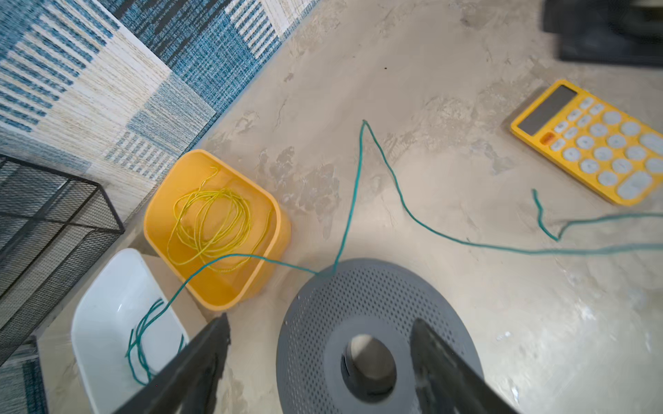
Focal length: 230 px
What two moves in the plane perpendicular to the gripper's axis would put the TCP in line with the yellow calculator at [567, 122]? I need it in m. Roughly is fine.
You'd move 0.30 meters right and 0.04 meters up.
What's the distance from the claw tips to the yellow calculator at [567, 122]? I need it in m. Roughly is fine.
Around 0.38 meters to the yellow calculator at [567, 122].
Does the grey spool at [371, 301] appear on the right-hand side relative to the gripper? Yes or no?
Yes.
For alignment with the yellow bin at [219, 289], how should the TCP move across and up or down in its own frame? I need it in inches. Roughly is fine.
Shift 6 inches left and 7 inches down.
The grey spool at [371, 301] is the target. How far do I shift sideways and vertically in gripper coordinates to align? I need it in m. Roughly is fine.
Move 0.06 meters right and 0.11 meters down.
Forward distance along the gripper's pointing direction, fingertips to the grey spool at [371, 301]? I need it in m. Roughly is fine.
0.11 meters.
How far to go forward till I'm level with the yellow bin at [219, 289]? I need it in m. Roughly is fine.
0.20 meters from the fingertips.
